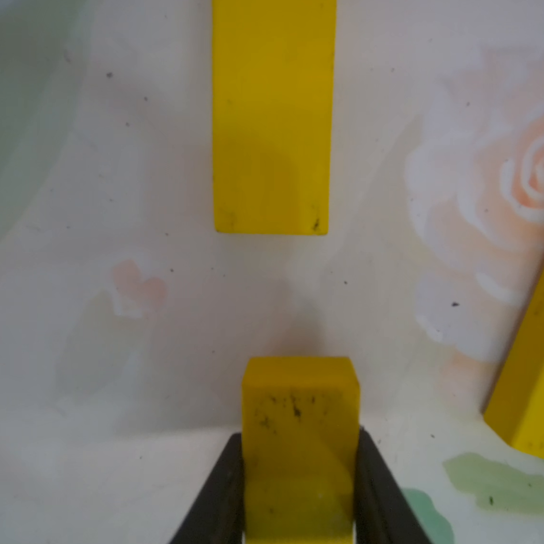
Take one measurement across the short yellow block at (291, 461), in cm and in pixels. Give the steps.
True size ≈ 2.8 cm
Opposite edges: (244, 461), (355, 461)
Size in the image = 355 - 244 = 111 px
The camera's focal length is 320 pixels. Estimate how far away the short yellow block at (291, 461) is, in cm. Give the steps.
Depth = focal length × true size / size in the image = 320 × 2.8 / 111 = 8.1 cm
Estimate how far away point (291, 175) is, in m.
0.082
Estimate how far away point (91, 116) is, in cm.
9.1
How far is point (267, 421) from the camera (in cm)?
8.1
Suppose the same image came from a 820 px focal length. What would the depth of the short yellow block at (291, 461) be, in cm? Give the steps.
Depth = focal length × true size / size in the image = 820 × 2.8 / 111 = 20.7 cm
